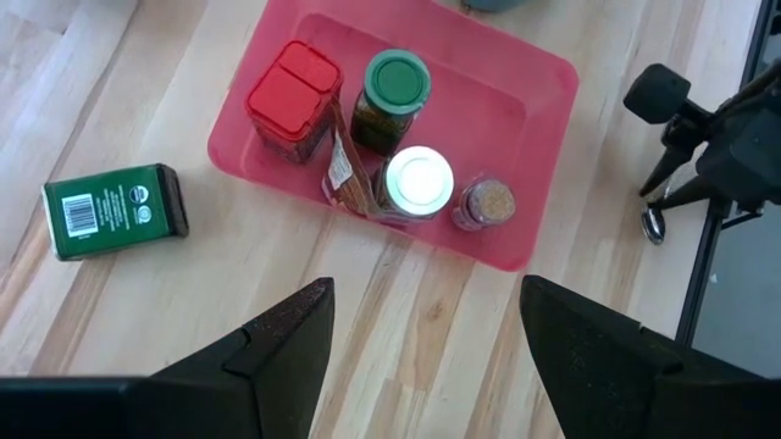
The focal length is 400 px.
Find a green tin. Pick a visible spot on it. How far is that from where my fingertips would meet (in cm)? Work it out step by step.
Where the fingertips would meet: pixel (430, 292), depth ≈ 11.0 cm
Green tin: pixel (116, 212), depth ≈ 28.8 cm
Ahead = object depth - fingertip depth = 28.8 - 11.0 = 17.8 cm
Right of the fingertips ≈ -21.4 cm
Down from the fingertips ≈ -2.7 cm
Total distance = √(ahead² + right² + down²) = √(17.8² + (-21.4)² + (-2.7)²) = 28.0 cm
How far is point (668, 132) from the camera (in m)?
0.35
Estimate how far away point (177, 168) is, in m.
0.33
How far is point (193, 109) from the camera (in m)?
0.33
